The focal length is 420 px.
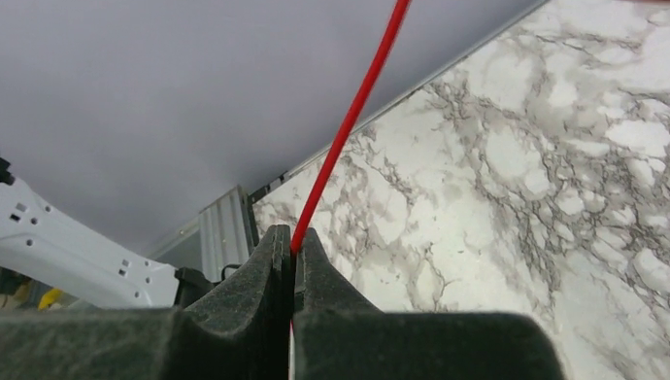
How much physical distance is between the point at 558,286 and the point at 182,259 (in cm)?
57.2

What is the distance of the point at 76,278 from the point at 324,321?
413 mm

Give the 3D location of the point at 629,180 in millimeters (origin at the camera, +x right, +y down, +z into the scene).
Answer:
(284, -10, 420)

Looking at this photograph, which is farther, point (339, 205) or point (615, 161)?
point (339, 205)

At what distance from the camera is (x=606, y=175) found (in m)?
0.433

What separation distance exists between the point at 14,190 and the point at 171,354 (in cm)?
39.2

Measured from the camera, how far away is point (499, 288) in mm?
425

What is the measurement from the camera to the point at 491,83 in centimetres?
58.4

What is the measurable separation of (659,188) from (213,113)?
55.8 cm

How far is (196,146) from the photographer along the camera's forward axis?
674 millimetres

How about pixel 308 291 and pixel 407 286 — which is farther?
pixel 407 286

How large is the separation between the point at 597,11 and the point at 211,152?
0.589 m

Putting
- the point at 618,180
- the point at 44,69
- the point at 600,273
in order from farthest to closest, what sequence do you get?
the point at 44,69 → the point at 618,180 → the point at 600,273

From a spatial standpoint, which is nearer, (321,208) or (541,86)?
(541,86)

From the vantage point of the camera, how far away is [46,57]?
526mm

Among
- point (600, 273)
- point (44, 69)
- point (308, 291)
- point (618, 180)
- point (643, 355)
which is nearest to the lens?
point (308, 291)

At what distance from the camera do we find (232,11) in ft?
1.827

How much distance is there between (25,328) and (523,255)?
1.492 ft

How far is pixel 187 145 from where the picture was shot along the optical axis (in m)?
0.669

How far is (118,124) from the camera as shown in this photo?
614 millimetres

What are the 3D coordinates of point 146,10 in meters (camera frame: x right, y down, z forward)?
(-0.245, -0.233, 0.526)

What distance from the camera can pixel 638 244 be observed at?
0.385 metres

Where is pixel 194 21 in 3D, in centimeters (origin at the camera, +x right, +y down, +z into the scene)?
(-18.9, -22.6, 55.1)
